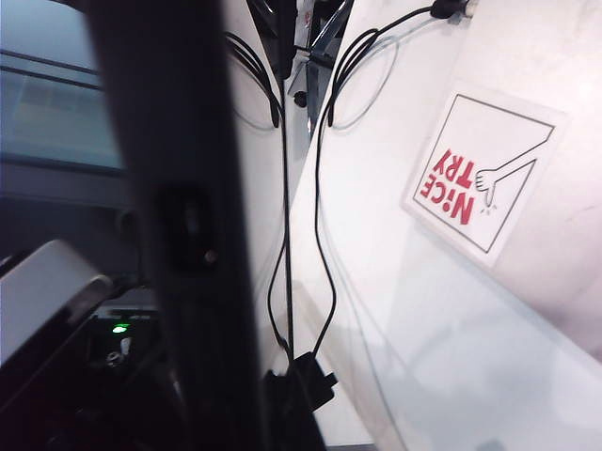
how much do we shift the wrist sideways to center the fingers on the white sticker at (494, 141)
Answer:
My estimate is 0.116 m right.
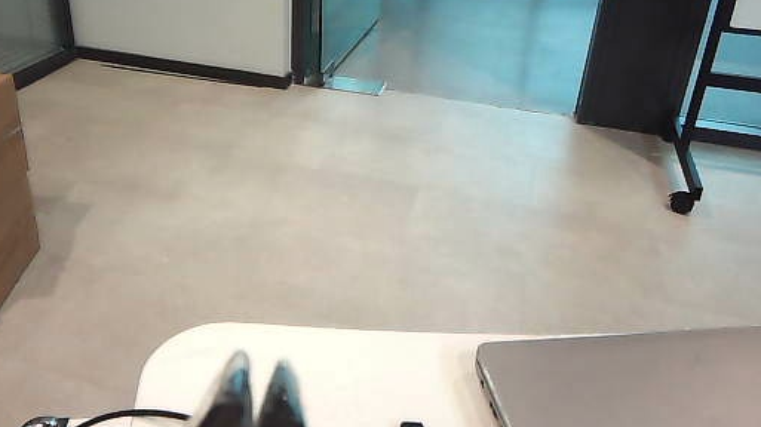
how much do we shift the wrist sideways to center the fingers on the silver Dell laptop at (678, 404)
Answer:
My estimate is 0.206 m right.
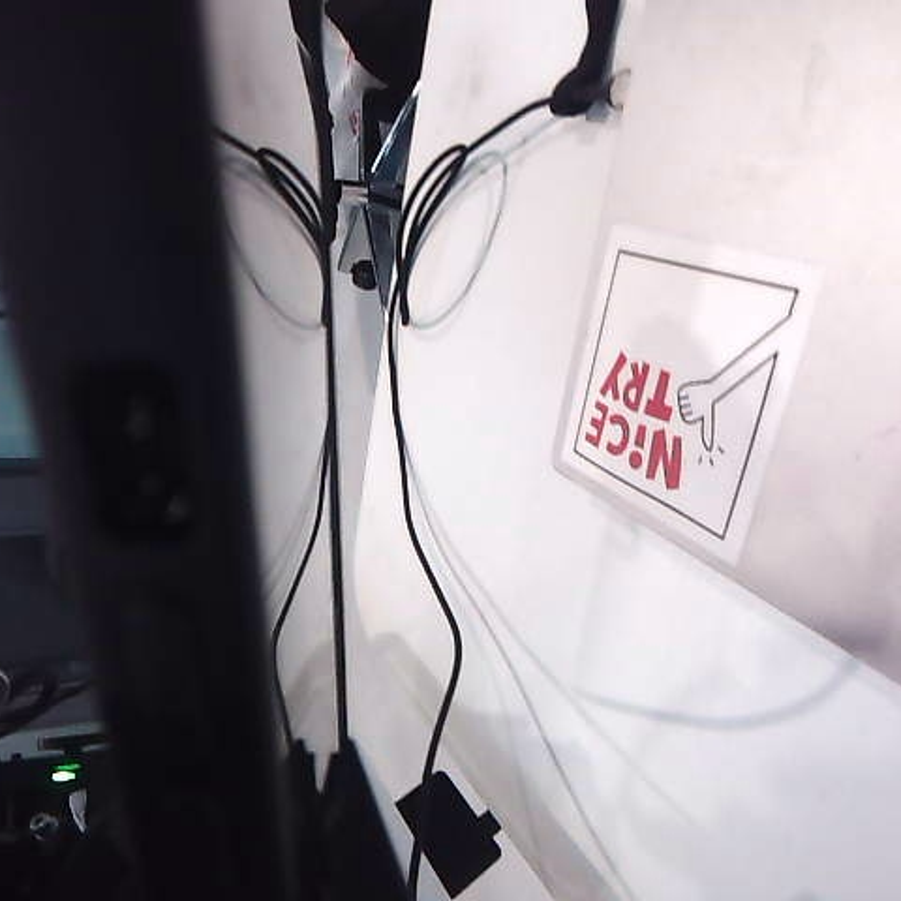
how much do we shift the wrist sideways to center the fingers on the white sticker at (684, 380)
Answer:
My estimate is 0.105 m right.
